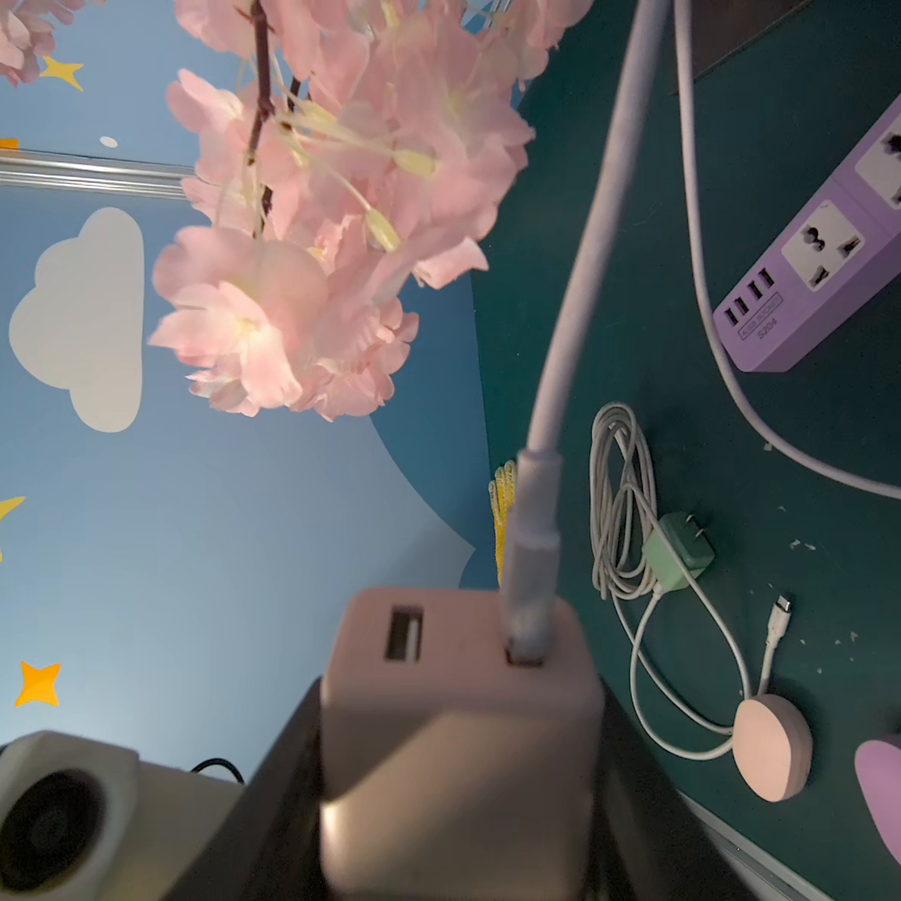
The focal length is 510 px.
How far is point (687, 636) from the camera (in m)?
0.413
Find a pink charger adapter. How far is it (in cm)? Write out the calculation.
Position in the image: (458, 739)
Edges: (320, 744), (598, 744)
Size in the image = 598 - 320 = 278 px
Physical size: about 3.9 cm
Depth = focal length * physical size / size in the image = 510 * 3.9 / 278 = 7.2 cm
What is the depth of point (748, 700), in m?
0.334
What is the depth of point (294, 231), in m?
0.135
